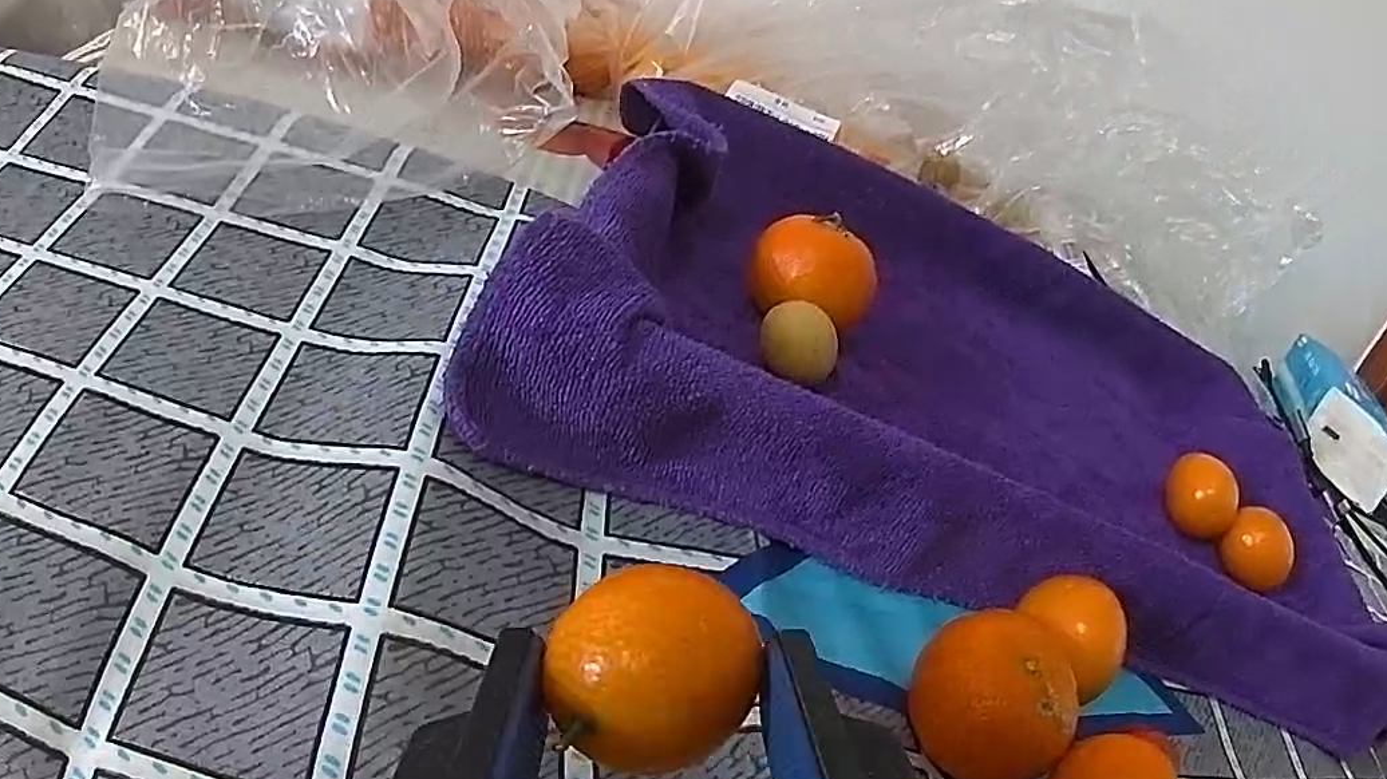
| grip width for the orange located at <654, 659> (metres) | 0.028 |
| the small dull yellow-green fruit located at <795, 332> depth estimate (metres) | 0.234 |
| far object the plush purple towel vs the orange located at <654, 659> | plush purple towel |
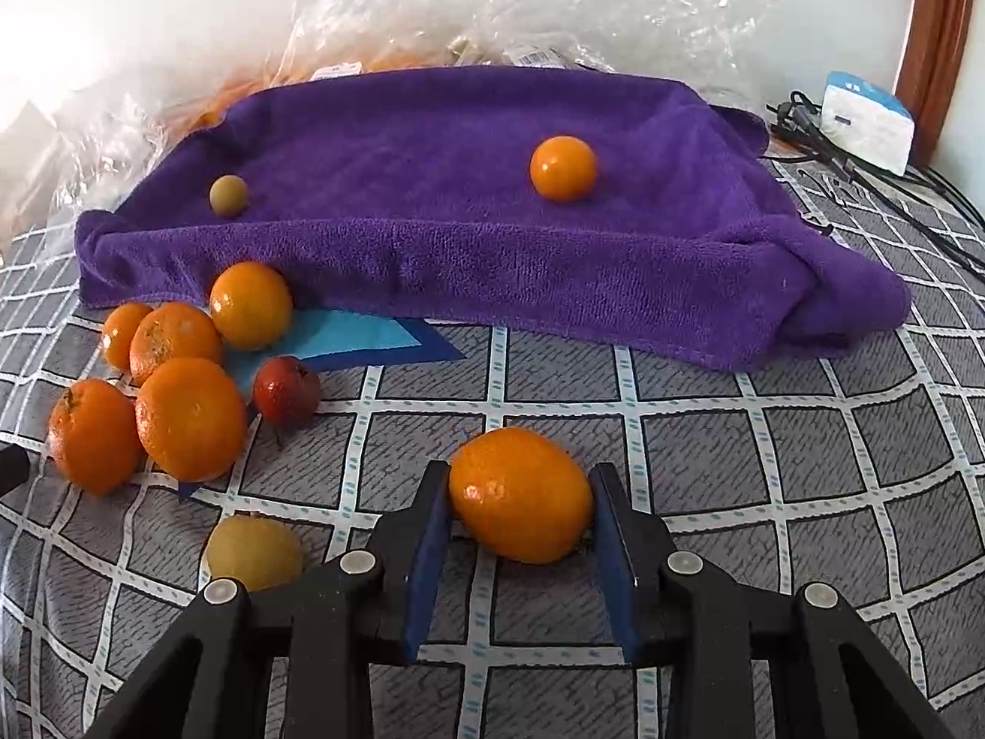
| grip width for the small orange located at <518, 488> (metres) | 0.035 |
| the purple towel depth estimate (metres) | 0.215 |
| far object the small orange located at <518, 488> vs the small red fruit located at <284, 386> | small red fruit |
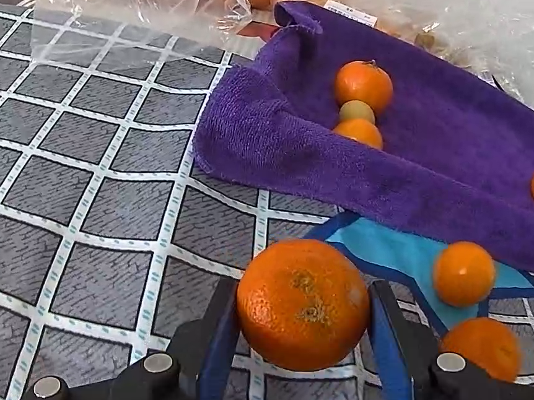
| grip width for the big orange located at <303, 304> (metres) | 0.039 |
| the big orange located at <303, 304> depth estimate (metres) | 0.100 |
| far object the purple towel vs the smaller orange fruit located at <482, 340> | purple towel |
